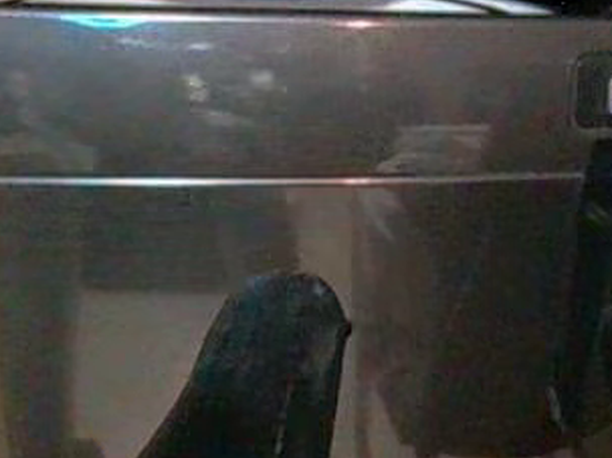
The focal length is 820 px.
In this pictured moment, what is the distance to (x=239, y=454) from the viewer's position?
0.217 ft

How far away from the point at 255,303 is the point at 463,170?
0.180 meters

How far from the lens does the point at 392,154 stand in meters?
0.256

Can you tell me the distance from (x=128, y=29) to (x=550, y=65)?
0.407 feet

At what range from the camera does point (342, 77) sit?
0.245 meters

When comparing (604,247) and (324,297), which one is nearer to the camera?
(324,297)

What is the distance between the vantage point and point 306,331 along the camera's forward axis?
8.4 centimetres

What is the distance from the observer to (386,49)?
0.797ft

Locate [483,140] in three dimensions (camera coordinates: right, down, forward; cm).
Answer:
(5.6, -2.8, 25.6)

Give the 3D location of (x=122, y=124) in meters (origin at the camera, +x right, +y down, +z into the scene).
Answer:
(-0.052, -0.030, 0.247)

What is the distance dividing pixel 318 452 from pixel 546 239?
21.2 cm

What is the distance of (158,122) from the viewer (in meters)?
0.247

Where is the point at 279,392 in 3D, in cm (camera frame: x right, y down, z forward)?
(-0.2, 1.5, 7.3)

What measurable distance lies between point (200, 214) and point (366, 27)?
0.253 ft

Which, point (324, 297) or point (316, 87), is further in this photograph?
point (316, 87)

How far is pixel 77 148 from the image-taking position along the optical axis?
0.250 m

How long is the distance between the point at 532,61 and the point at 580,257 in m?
0.073

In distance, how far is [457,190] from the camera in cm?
26.3

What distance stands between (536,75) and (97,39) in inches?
5.04

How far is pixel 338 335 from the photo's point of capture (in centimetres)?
9.3
